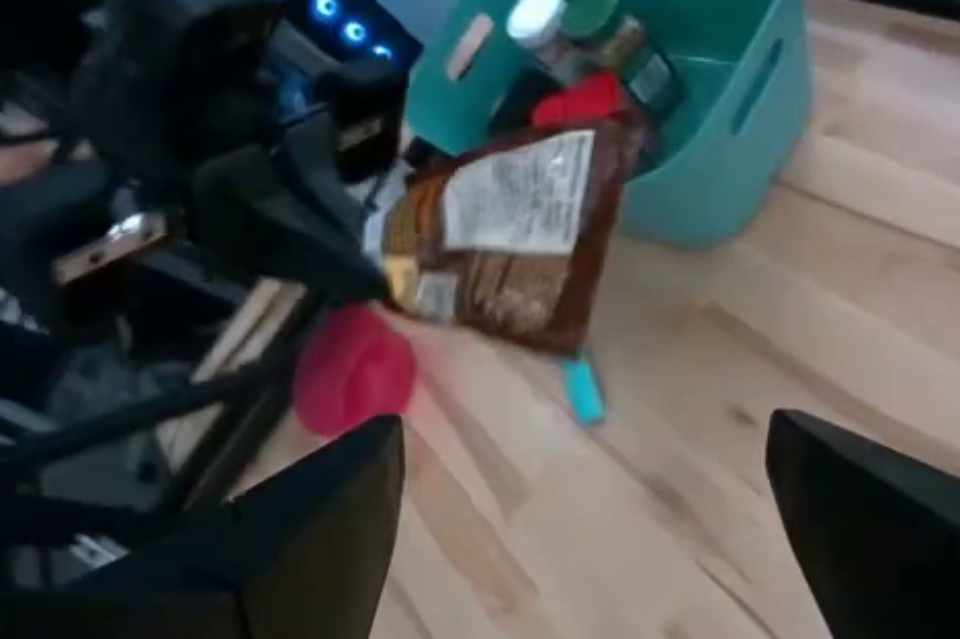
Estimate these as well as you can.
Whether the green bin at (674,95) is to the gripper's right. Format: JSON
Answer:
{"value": true}
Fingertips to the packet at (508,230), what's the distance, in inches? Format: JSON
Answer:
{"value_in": 5.1}
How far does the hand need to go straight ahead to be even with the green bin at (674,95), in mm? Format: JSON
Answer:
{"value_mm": 437}
